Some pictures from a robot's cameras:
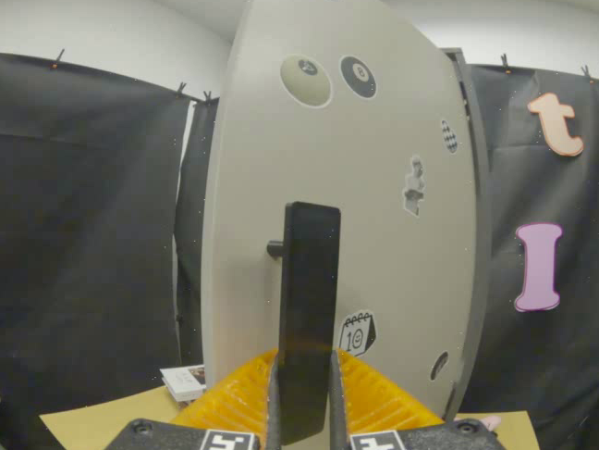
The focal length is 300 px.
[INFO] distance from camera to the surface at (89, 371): 89 cm
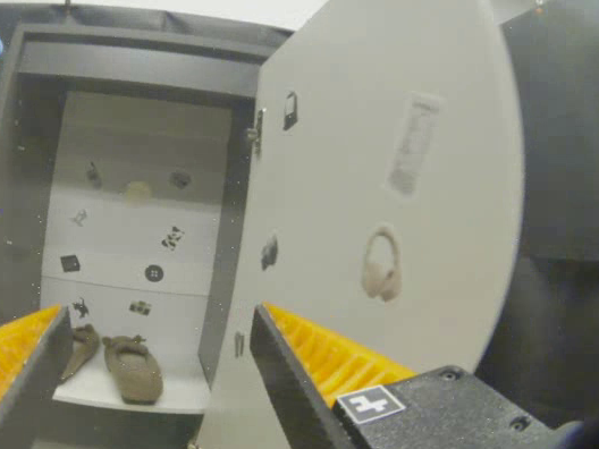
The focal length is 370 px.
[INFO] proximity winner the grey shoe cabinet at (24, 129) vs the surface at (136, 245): the grey shoe cabinet at (24, 129)
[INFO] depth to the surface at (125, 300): 68 cm
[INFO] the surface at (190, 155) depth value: 72 cm
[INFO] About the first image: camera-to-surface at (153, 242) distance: 121 cm
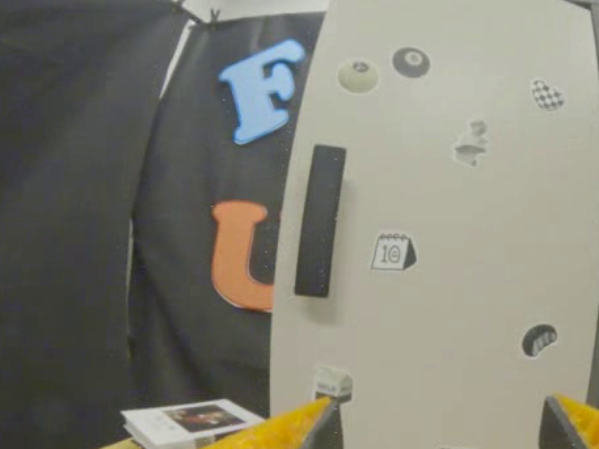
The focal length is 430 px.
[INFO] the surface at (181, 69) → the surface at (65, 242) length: 74 cm
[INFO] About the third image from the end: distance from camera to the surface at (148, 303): 115 cm
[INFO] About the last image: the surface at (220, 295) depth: 111 cm
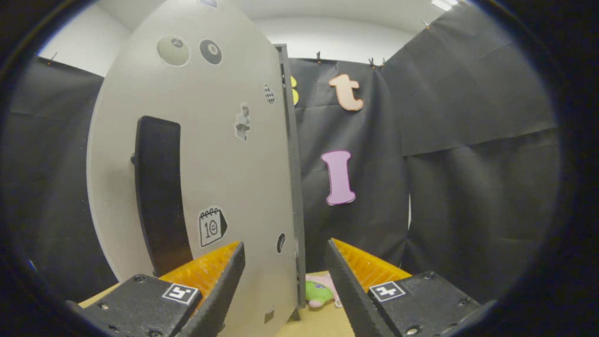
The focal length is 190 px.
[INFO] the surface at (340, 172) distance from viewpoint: 100 cm
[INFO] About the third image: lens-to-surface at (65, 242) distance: 109 cm
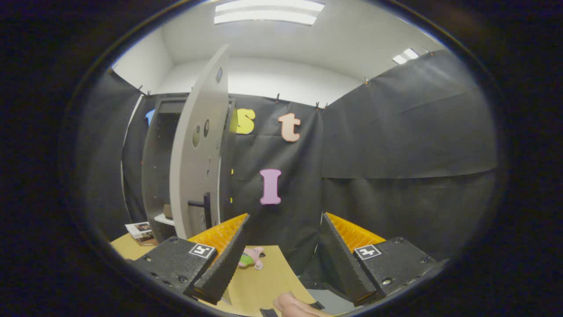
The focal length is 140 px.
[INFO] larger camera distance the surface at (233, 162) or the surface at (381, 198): the surface at (233, 162)
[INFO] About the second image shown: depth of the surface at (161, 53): 43 cm
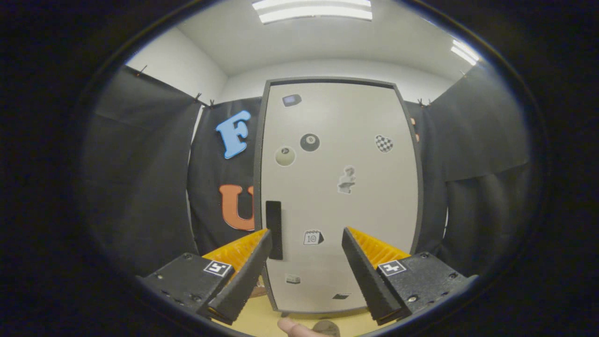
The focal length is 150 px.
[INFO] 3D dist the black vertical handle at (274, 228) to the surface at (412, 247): 32 cm
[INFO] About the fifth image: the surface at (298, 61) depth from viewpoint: 167 cm
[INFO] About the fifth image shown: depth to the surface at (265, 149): 110 cm
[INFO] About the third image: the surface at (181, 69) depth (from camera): 137 cm
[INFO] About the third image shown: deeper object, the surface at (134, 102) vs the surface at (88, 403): the surface at (134, 102)
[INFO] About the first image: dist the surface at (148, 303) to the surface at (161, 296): 8 cm
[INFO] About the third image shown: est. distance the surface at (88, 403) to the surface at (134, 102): 103 cm
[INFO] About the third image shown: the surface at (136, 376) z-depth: 120 cm
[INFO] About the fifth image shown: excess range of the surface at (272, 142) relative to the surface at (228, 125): 61 cm
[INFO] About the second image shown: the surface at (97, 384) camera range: 51 cm
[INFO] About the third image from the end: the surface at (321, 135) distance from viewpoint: 101 cm
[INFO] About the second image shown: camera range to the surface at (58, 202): 62 cm
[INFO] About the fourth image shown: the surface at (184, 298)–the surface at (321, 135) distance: 101 cm
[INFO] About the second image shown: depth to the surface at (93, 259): 65 cm
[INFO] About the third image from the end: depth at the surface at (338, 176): 100 cm
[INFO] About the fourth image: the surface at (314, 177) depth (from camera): 100 cm
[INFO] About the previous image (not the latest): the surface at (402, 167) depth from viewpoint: 49 cm
